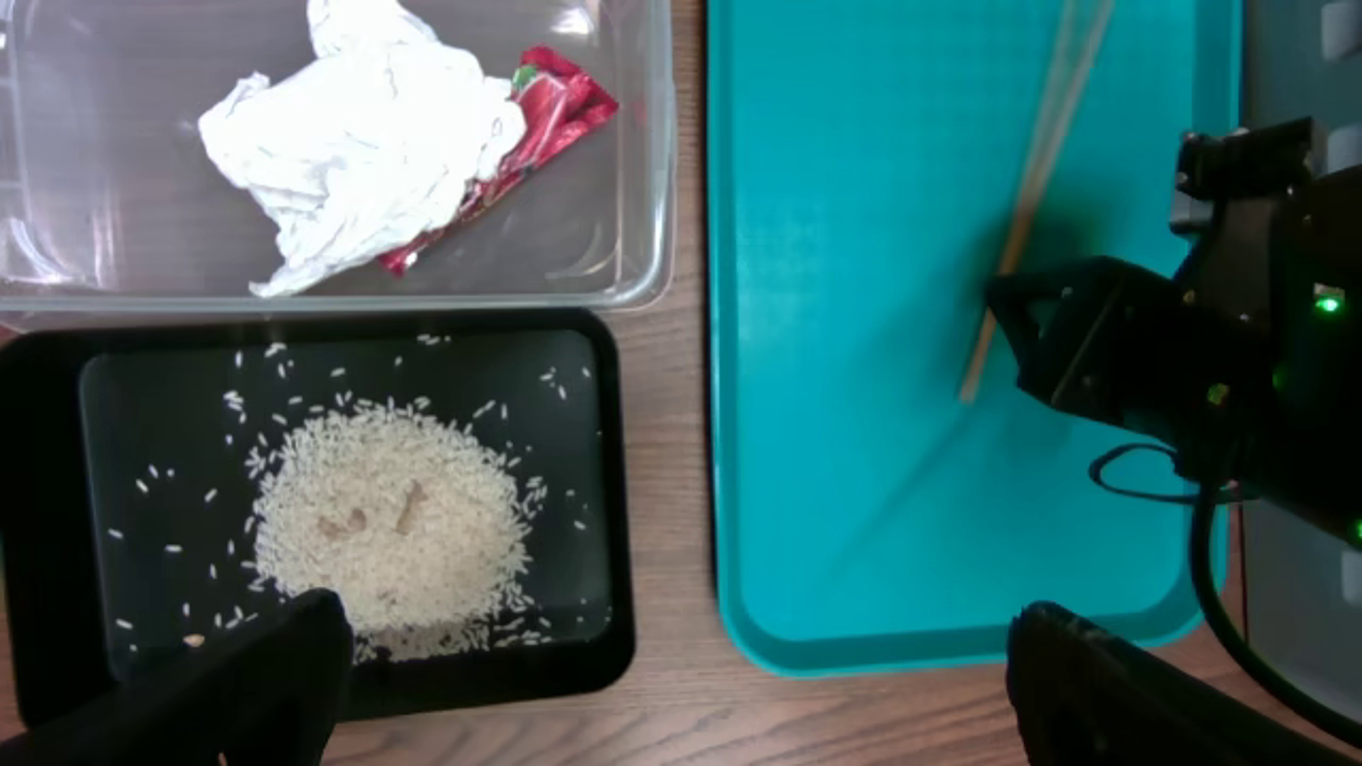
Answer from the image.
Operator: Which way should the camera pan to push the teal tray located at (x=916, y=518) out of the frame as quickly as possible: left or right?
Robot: Left.
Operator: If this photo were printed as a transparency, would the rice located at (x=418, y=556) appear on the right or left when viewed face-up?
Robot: Left.
